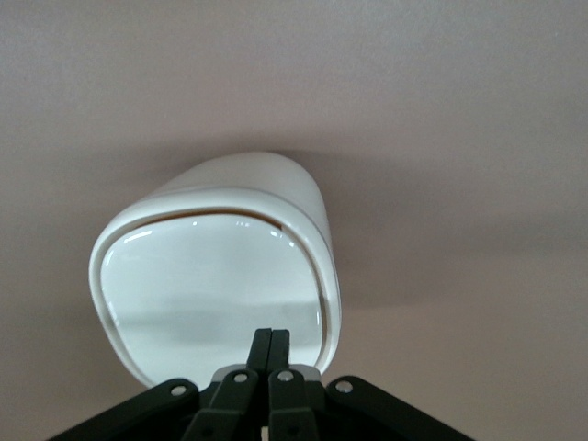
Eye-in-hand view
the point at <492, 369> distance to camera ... 363 millimetres
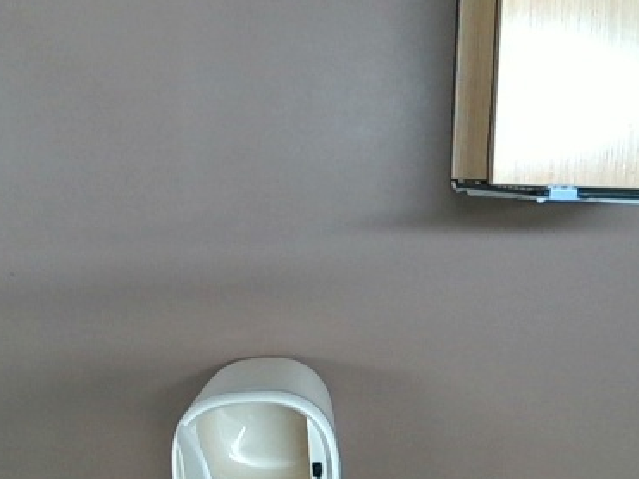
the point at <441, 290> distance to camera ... 644 millimetres
